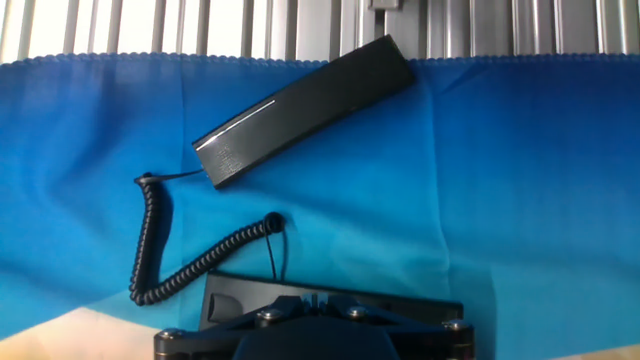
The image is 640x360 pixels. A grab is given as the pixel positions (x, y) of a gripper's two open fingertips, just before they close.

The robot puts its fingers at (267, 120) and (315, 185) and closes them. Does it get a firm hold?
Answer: No

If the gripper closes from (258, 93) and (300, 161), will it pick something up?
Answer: Yes

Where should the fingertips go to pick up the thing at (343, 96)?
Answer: [[285, 80], [323, 148]]

